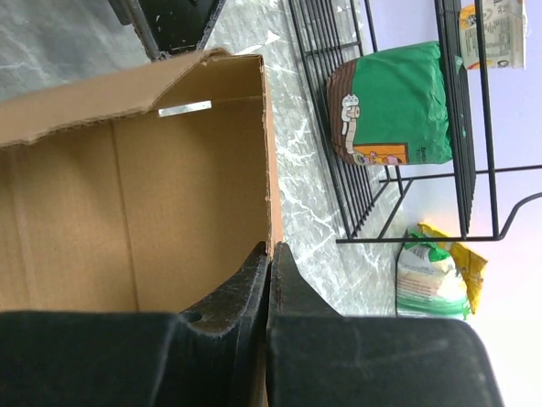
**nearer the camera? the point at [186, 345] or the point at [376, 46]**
The point at [186, 345]

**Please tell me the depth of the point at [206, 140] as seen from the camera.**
17.2 centimetres

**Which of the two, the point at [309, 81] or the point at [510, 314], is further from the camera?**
The point at [510, 314]

